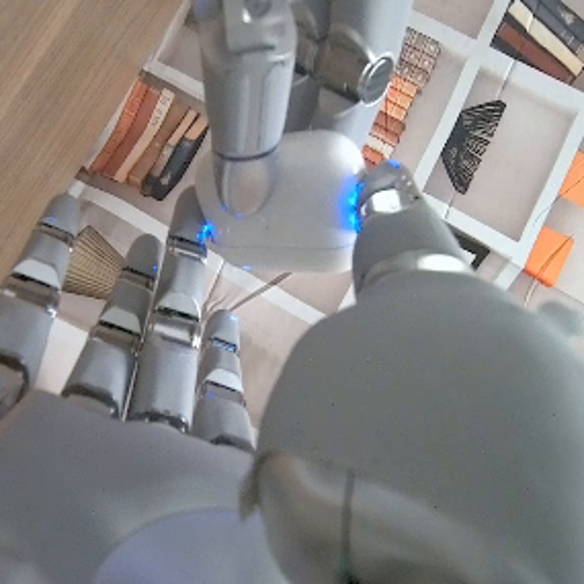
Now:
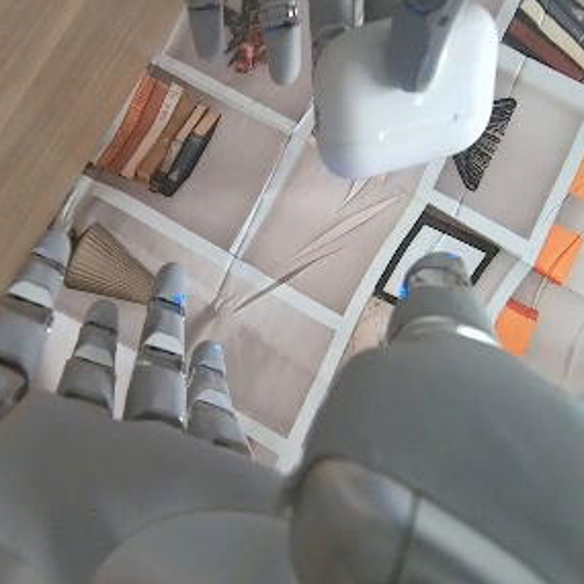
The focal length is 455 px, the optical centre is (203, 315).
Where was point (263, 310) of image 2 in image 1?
[254, 312]
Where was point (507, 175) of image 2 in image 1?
[496, 177]
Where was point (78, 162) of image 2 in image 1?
[71, 167]
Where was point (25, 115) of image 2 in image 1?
[15, 121]
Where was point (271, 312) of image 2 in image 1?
[262, 314]
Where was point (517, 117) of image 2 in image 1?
[506, 120]
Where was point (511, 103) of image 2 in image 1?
[500, 106]
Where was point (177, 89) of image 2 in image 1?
[169, 94]
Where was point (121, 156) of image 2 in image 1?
[114, 161]
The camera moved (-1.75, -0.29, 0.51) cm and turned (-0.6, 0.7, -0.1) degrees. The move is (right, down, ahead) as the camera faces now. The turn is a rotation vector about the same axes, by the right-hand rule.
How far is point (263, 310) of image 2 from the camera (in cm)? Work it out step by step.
Match in image 1: (254, 312)
Lens distortion: small
Corrected for the turn = (254, 312) rotated by (0.6, -0.7, 0.1) degrees = (248, 307)
Parallax in x = 248 - 263 = -15 px
Pixels from centre = 248 - 203 = 45 px
Depth = (focal length * move right - pixels from centre * move ahead) / parallax = (455 * (-1.75) - 45 * 0.51) / (-15) = (-796.25 - 22.95) / (-15) = -819.2 / (-15) = 54.6 cm
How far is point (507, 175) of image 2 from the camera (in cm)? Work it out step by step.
Match in image 1: (496, 177)
Lens distortion: small, but non-square pixels can throw off triangulation
Depth by eye ~ 53.3 cm
